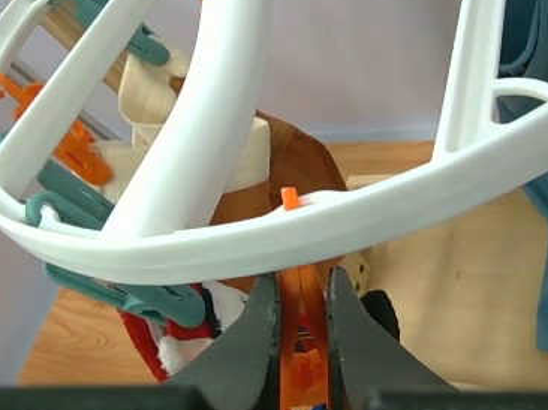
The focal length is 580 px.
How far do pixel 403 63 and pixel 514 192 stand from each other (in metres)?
0.188

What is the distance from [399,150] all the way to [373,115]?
0.056 metres

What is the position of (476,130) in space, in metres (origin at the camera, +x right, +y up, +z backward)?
(0.042, 0.015, -0.116)

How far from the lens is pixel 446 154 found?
0.114 metres

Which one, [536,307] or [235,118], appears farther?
[536,307]

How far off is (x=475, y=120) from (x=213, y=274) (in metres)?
0.065

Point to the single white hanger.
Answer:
(216, 250)

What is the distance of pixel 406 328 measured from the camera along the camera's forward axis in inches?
23.91

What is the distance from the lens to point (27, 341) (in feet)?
3.143

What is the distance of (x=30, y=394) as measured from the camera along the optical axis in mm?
36

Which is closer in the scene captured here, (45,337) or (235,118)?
(235,118)

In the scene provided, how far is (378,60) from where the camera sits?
65.2 cm

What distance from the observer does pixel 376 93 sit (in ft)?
2.321

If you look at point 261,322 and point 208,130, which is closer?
point 261,322

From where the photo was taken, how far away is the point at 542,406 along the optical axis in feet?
0.108

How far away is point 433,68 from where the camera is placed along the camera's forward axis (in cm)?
63.1

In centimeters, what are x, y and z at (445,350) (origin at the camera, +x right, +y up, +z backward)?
(17.3, -14.7, -57.2)

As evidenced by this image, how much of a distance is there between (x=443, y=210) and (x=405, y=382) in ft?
0.159
